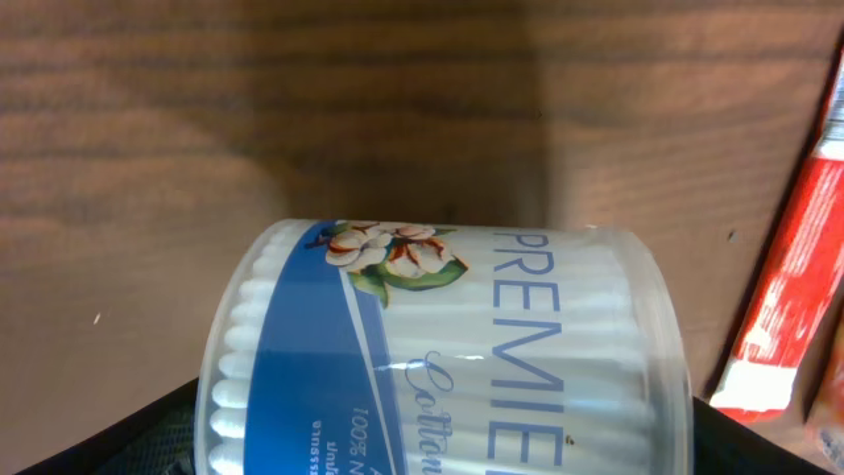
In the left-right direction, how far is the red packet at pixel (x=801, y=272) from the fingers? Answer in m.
right 0.138

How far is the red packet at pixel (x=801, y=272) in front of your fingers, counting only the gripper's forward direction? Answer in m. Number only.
0.063

